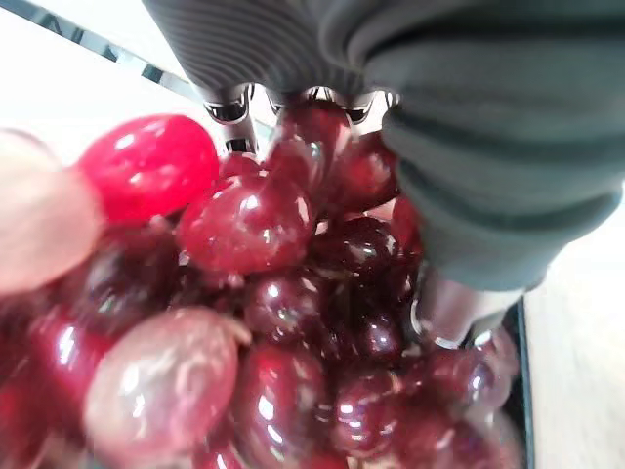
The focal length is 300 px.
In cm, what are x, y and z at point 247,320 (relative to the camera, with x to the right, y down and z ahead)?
(-1.9, 1.8, 8.0)

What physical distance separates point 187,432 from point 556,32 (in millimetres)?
88

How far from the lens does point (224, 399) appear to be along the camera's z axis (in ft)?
0.22

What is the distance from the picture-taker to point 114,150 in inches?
3.23

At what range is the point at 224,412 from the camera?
0.07 m

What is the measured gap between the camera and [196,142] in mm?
91

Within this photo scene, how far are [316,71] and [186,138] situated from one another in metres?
0.04

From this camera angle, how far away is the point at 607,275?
0.338ft

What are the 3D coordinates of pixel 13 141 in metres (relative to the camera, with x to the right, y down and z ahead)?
(-0.076, -0.028, 0.075)

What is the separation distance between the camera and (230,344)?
0.236ft

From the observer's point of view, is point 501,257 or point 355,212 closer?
point 501,257

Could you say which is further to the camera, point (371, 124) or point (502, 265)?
point (371, 124)

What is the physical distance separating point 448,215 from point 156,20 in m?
0.08

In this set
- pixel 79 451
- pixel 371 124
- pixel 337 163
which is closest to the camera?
pixel 79 451

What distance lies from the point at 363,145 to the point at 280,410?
80 millimetres

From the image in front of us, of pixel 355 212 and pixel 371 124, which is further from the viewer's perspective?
pixel 371 124

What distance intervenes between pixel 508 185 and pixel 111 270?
0.09 m

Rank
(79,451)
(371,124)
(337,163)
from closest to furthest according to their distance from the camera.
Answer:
(79,451)
(337,163)
(371,124)

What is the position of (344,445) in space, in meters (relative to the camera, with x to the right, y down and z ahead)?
(0.006, 0.047, 0.075)

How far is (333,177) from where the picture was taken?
100 mm

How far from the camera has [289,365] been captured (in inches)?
2.89

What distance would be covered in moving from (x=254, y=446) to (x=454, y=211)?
67 mm

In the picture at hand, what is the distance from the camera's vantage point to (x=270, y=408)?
0.07 m
